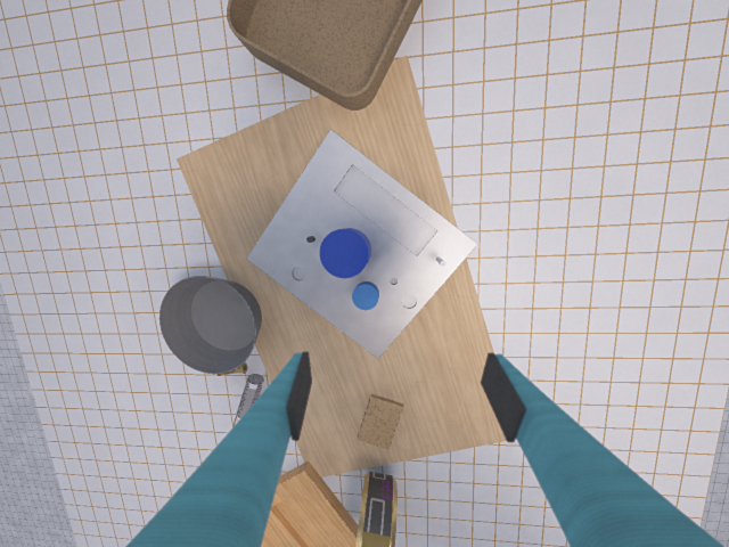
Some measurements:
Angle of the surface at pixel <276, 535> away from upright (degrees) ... 90
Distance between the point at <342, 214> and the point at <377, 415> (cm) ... 21.8
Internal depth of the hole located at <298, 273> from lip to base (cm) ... 0.3
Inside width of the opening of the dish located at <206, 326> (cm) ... 10.1
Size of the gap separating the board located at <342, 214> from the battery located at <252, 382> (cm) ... 10.6
